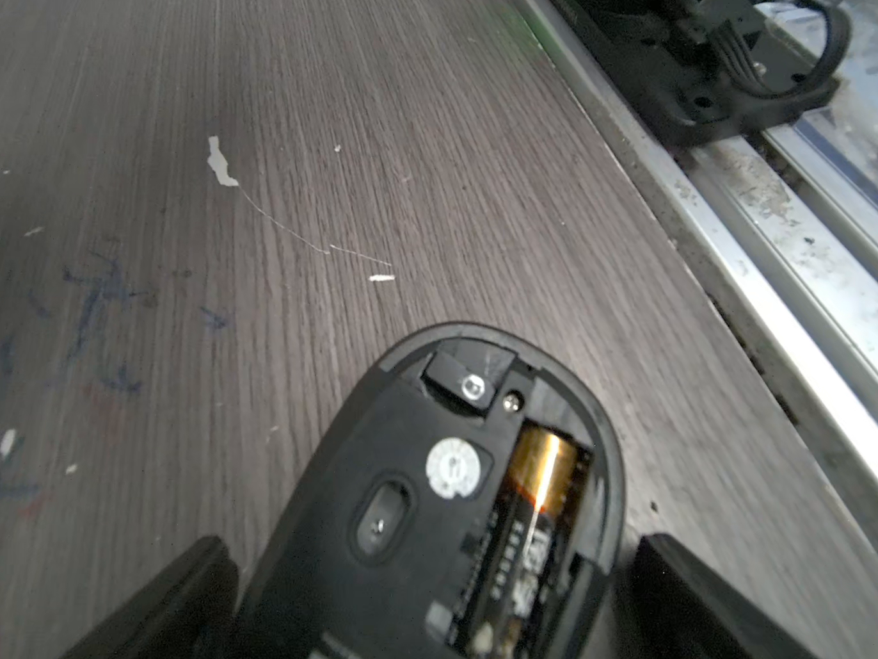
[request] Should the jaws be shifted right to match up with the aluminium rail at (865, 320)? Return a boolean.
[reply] true
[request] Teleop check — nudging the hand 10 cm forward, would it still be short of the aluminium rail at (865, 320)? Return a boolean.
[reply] false
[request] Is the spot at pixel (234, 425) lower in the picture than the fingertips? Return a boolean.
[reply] false
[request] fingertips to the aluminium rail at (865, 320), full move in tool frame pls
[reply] right by 12.6 cm, then up by 3.1 cm, then forward by 4.8 cm
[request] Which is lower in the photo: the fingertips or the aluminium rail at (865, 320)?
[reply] the fingertips
